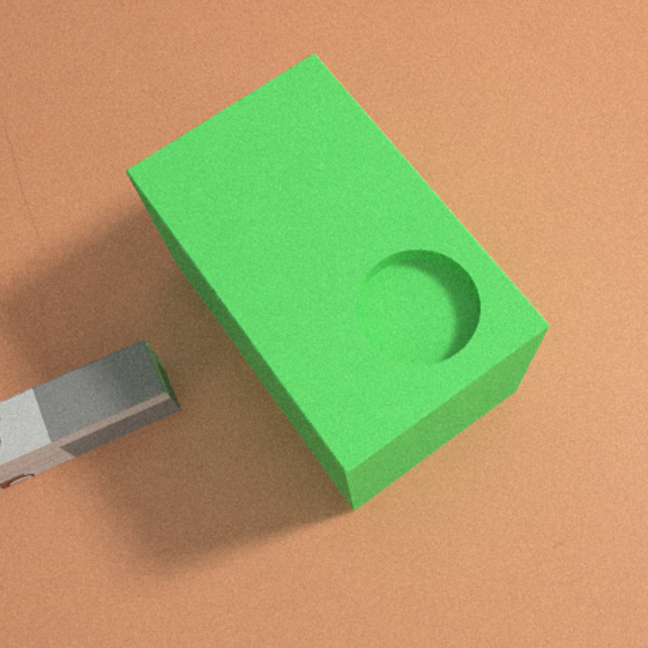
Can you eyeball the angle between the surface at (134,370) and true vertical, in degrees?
90 deg
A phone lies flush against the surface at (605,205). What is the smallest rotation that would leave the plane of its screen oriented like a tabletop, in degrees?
0 deg
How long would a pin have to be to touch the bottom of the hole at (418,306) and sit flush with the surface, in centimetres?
0.6 cm
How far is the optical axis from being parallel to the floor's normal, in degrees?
20 deg
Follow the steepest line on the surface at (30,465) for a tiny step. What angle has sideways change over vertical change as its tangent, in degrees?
0 deg
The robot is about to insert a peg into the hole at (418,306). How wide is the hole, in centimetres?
3.2 cm
